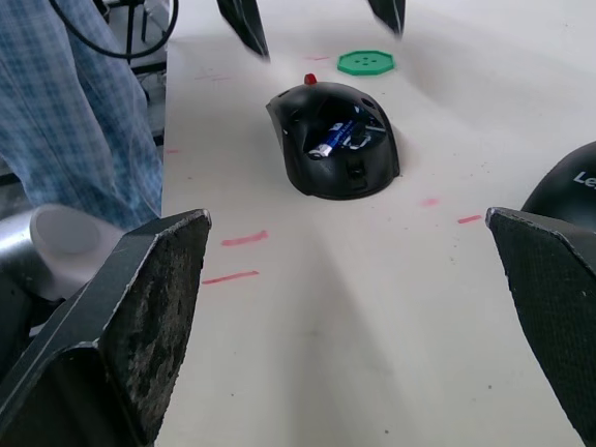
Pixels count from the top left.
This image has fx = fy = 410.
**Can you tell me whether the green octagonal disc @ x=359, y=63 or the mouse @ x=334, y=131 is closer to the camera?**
The mouse

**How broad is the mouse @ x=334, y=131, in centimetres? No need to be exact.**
About 6 cm

